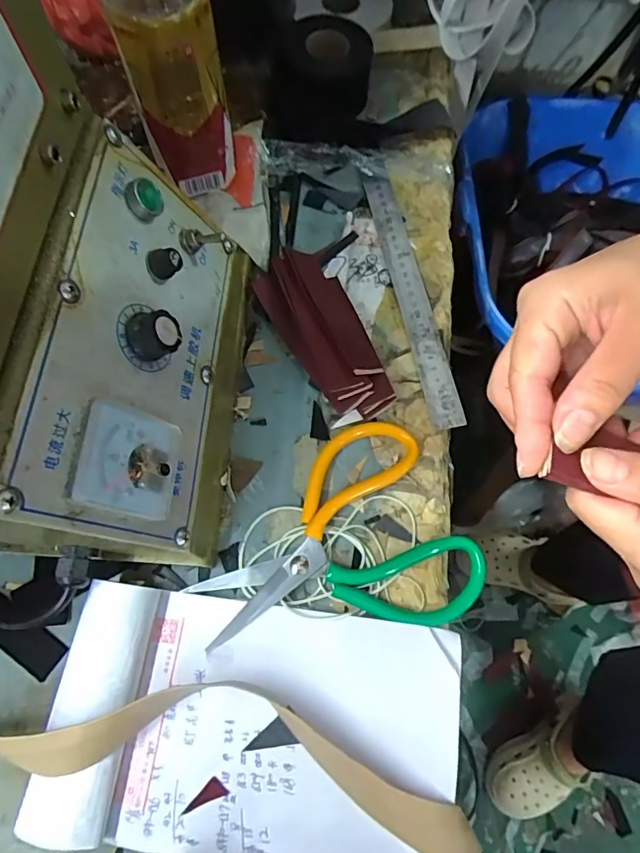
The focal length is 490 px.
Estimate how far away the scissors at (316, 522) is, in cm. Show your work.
Edge pixels: (186, 588), (483, 587)
True size parallel to the image plane ≈ 19.6 cm
Size in pixels = √((483 − 186)² + (588 − 587)²) = 297 px
Distance = focal length × true size / size in pixels = 490 × 19.6 / 297 = 32.3 cm
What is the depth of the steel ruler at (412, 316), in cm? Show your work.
Edge pixels: (376, 176), (451, 428)
True size parallel to the image plane ≈ 22.0 cm
Size in pixels = √((451 − 376)² + (428 − 176)²) = 263 px
Distance = focal length × true size / size in pixels = 490 × 22.0 / 263 = 41.0 cm
